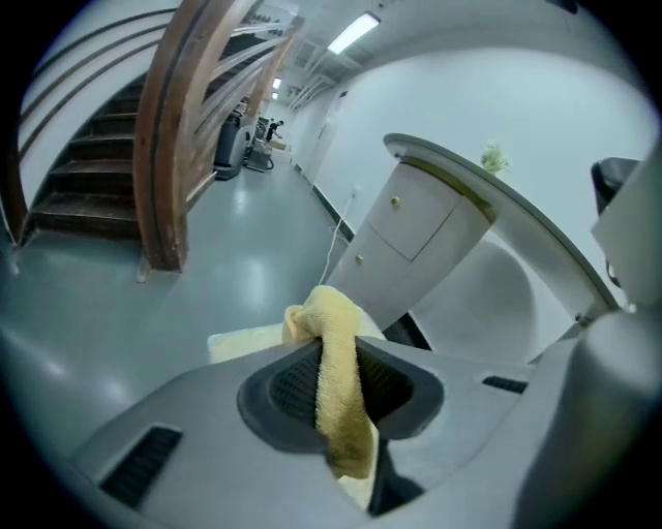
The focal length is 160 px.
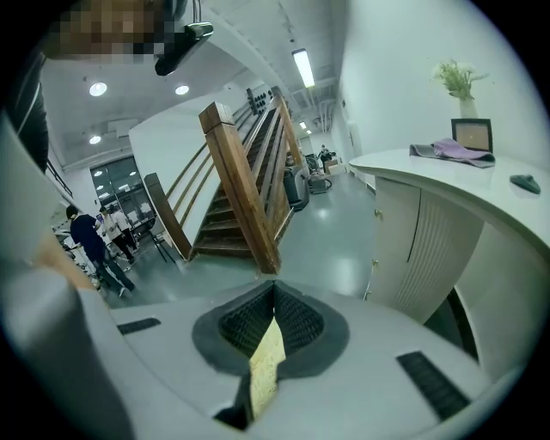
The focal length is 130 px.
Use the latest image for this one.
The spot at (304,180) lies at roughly 219.3 centimetres from the camera.
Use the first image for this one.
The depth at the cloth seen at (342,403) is 8.3 centimetres.
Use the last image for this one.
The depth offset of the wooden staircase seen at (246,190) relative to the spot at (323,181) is -165.7 centimetres.
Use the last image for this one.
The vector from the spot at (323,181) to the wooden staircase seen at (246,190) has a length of 207.6 centimetres.
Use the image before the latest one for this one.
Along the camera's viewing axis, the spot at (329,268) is 102.6 centimetres out.
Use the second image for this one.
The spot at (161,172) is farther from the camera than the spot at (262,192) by 26.5 centimetres.
